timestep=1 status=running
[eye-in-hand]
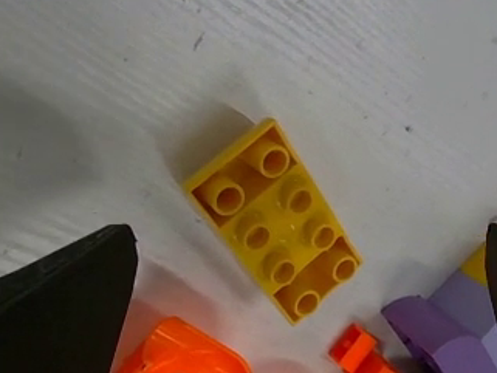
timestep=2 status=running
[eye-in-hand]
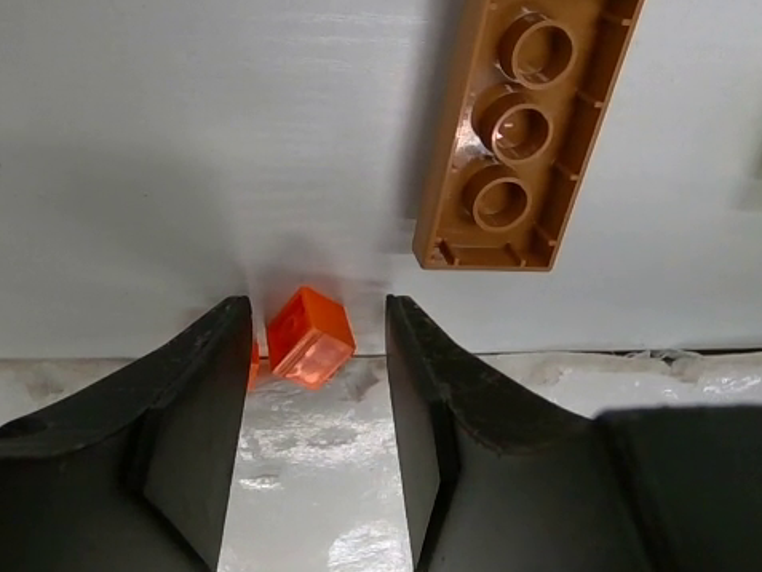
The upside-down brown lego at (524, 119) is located 2.5 in from the end effector's fingertips.
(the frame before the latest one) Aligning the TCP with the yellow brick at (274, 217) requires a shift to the left.
